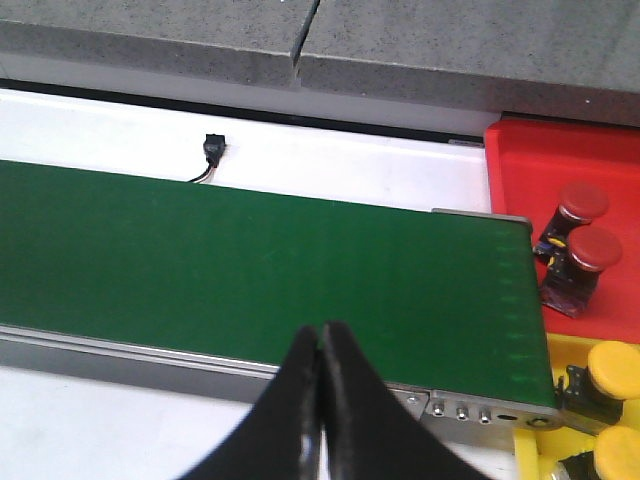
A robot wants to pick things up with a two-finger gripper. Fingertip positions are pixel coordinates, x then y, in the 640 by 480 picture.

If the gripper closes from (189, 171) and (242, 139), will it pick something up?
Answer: No

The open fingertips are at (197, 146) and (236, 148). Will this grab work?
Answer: Yes

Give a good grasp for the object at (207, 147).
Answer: [[200, 149], [232, 150]]

